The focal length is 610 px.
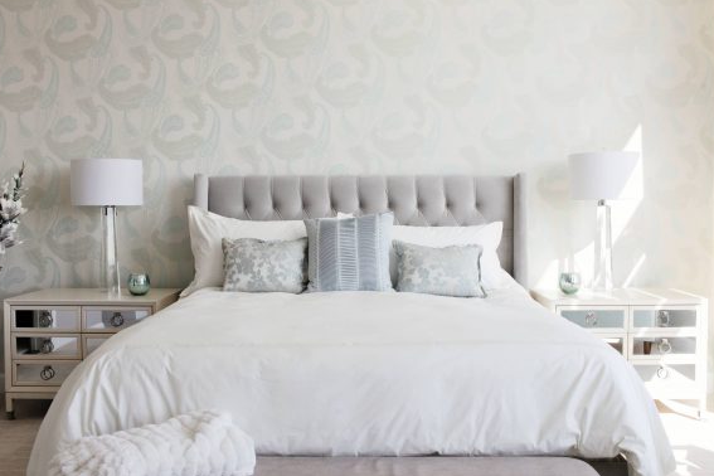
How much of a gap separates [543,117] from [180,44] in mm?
2325

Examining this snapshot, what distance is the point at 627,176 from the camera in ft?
11.3

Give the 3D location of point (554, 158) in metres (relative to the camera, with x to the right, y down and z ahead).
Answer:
(1.24, -0.50, 3.82)

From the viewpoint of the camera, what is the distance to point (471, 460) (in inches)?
75.5

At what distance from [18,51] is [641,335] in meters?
4.12

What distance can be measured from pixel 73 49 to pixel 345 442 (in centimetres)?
320

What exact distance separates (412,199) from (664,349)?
165cm

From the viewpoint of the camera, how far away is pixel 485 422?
6.44ft

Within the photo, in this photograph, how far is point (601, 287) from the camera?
12.2ft

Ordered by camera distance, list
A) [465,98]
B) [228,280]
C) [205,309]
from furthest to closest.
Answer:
[465,98] > [228,280] > [205,309]

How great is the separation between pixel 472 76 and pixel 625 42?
963 mm

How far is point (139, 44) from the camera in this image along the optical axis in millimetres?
3877

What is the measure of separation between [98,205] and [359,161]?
1.59m

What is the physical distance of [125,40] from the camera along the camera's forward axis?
3.88 metres

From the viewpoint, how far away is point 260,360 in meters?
2.04

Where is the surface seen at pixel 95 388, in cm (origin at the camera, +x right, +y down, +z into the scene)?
(-86, 49, 202)

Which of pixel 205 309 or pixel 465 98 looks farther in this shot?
pixel 465 98

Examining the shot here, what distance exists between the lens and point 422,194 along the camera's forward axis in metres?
3.76

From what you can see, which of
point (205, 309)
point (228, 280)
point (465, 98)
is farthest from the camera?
point (465, 98)

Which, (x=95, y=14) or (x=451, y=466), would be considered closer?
(x=451, y=466)

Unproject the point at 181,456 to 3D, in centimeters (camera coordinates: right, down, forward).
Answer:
(-49, 61, 173)

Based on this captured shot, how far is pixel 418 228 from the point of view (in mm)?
3520
